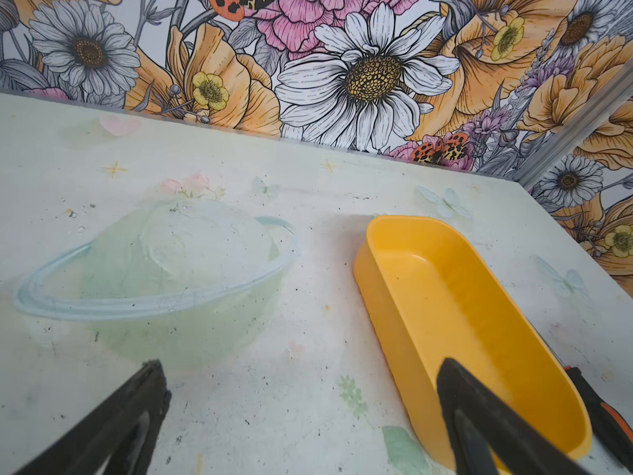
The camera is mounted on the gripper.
Prompt: In the left-right direction, how far is the screwdriver from the fingers?
Response: 345 millimetres to the right.

Prompt: distance from fingertips to the yellow-orange bin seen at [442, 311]?
Response: 337 millimetres.

Prompt: Given the gripper's current pointing direction, how far ahead of the fingertips is the screwdriver?
Response: Estimated 113 millimetres.

